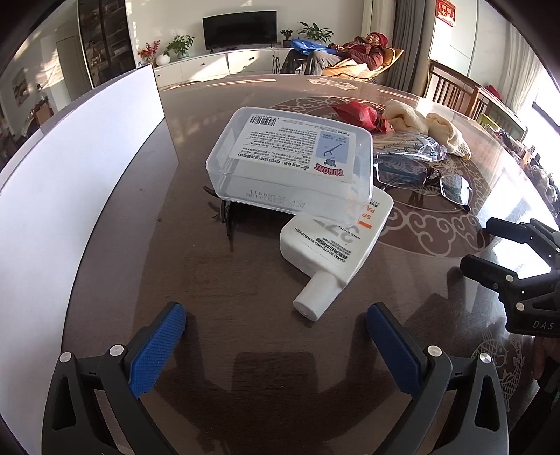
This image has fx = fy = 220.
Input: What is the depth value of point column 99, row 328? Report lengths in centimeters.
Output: Looks like 10.3 centimeters.
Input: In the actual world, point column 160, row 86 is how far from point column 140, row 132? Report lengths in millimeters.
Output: Approximately 2797 millimeters.
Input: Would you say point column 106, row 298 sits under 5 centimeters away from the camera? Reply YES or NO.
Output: NO
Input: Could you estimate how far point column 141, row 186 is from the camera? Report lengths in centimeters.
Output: It's roughly 17.7 centimeters from the lens.
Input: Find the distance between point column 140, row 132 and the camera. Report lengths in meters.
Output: About 0.215 meters from the camera.
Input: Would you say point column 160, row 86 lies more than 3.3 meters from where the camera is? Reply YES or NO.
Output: NO
